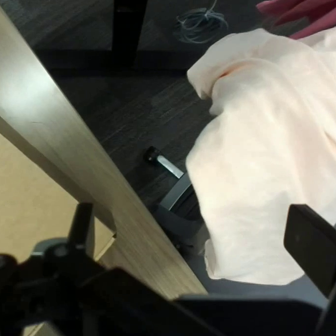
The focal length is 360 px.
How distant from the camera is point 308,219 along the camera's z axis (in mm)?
149

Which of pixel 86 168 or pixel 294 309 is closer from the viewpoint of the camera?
pixel 294 309

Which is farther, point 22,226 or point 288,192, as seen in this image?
point 22,226

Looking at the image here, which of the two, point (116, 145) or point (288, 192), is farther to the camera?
point (116, 145)

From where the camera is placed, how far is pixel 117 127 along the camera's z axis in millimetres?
1343

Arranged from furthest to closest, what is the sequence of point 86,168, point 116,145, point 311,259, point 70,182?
point 116,145, point 86,168, point 70,182, point 311,259

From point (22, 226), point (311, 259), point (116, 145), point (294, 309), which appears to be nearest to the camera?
point (294, 309)

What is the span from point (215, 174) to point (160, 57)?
3.624ft

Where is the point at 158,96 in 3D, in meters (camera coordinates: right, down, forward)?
(-0.036, -0.273, 1.375)

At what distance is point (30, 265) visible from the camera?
11.1cm

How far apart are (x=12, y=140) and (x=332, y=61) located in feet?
0.96

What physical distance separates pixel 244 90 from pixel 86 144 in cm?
37.6

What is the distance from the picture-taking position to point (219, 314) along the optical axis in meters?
0.09

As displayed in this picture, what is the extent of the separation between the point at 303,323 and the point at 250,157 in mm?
193

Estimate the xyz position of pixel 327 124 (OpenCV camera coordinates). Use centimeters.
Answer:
(11.2, -3.1, 27.1)

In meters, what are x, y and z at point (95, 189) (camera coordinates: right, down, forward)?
(-0.124, 0.037, 0.602)

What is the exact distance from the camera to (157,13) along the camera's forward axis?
139.7cm

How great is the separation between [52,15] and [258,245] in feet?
4.31

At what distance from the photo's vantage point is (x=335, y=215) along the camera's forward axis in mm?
306

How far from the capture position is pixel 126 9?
0.88m

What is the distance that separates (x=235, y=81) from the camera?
0.30m

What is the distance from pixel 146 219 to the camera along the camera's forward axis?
614mm

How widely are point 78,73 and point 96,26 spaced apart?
20.1 cm
